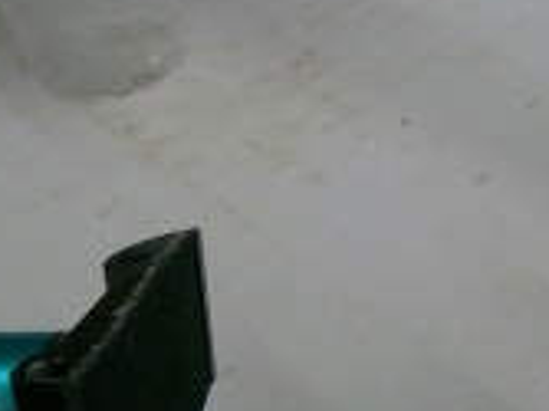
The spot at 281,116 is how far from the camera? In cm, please. Round it. ~21 centimetres
Does the spot at 47,47 lie beyond 41 centimetres of the camera? no
How big is the depth gap between the spot at 438,47 and the spot at 524,231? In cm, please. Round it. ~6 centimetres
Give an estimate of the distance between the spot at 524,231 and the spot at 47,47. In cm, please. Round it. ~14 centimetres
What depth does the camera see the spot at 100,406 at? In cm, please. Round it. ~7 centimetres
